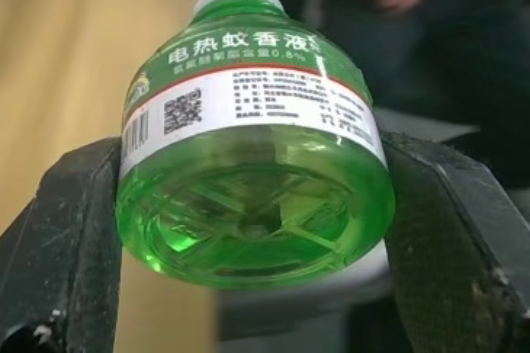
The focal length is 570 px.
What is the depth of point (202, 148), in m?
0.077
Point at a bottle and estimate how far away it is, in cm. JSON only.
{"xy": [251, 151], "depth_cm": 7.6}
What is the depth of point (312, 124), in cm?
7.7
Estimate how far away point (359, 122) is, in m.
0.083
